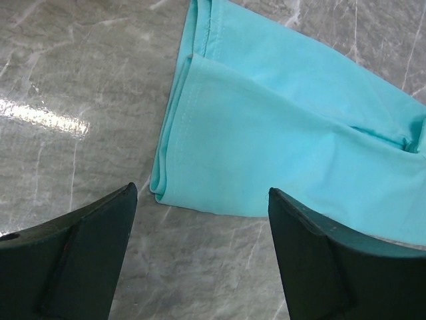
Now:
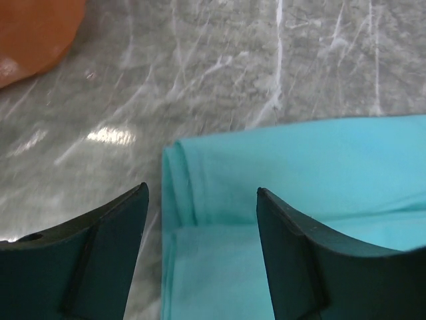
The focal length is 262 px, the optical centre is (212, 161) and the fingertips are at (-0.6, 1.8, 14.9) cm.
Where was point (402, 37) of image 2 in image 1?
[370, 5]
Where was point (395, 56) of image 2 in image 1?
[366, 16]
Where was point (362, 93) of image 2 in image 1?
[347, 34]
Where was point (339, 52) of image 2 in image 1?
[335, 0]
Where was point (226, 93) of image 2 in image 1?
[266, 1]
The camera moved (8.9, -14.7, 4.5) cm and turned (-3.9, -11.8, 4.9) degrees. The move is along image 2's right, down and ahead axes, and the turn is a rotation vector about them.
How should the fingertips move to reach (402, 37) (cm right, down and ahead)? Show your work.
Same point in image 1: (370, 5)
Lens distortion: small
Corrected for the turn = (370, 5) rotated by (3.9, 11.8, -4.9) degrees = (448, -68)
Parallax in y = -68 - 37 = -105 px
Pixels from centre = -68 - 161 = -229 px
Depth = (focal length · move down - pixels from centre · move ahead) / parallax = (262 · (-14.7) - (-229) · 4.5) / (-105) = (-3851.4 - (-1030.5)) / (-105) = -2820.9 / (-105) = 26.9 cm
Right of the camera ≈ 19.9 cm
Down from the camera ≈ -12.9 cm
From the fingertips = (right, down, depth) - fingertips = (19.9, -12.9, 26.9) - (-0.6, 1.8, 14.9) = (20.5, -14.7, 12.0) cm
Is that point where the fingertips would close? no
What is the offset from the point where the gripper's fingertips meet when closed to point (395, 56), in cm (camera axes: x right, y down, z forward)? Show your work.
Same point in image 1: (366, 16)
Lens distortion: small
Corrected for the turn = (366, 16) rotated by (3.9, 11.8, -4.9) degrees = (443, -53)
Parallax in y = -53 - 56 = -109 px
Pixels from centre = -53 - 161 = -214 px
Depth = (focal length · move down - pixels from centre · move ahead) / parallax = (262 · (-14.7) - (-214) · 4.5) / (-109) = (-3851.4 - (-963)) / (-109) = -2888.4 / (-109) = 26.5 cm
Right of the camera ≈ 18.8 cm
Down from the camera ≈ -10.8 cm
From the fingertips = (right, down, depth) - fingertips = (18.8, -10.8, 26.5) - (-0.6, 1.8, 14.9) = (19.4, -12.6, 11.6) cm
Is that point where the fingertips would close? no
